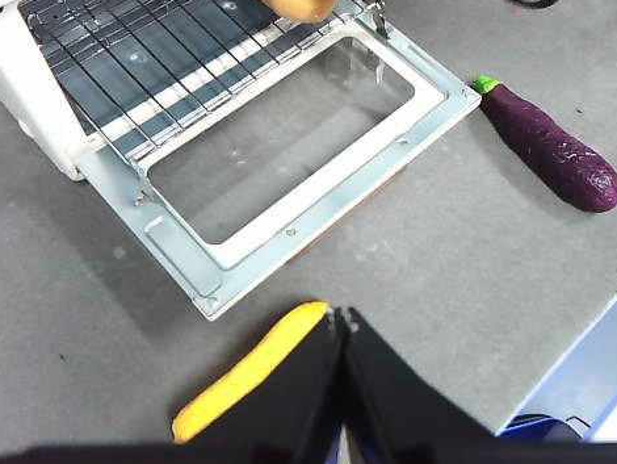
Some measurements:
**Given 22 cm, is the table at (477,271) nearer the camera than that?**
nope

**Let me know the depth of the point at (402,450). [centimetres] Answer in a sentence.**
The point at (402,450) is at a depth of 6.9 cm.

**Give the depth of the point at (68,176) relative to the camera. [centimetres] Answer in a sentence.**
The range from the camera to the point at (68,176) is 47.0 cm.

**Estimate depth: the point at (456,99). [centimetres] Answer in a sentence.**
Relative to the camera, the point at (456,99) sits at a depth of 49.2 cm.

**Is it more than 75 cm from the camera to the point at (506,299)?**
nope

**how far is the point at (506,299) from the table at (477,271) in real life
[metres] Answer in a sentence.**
A string stretched from the table at (477,271) to the point at (506,299) would measure 0.031 m.

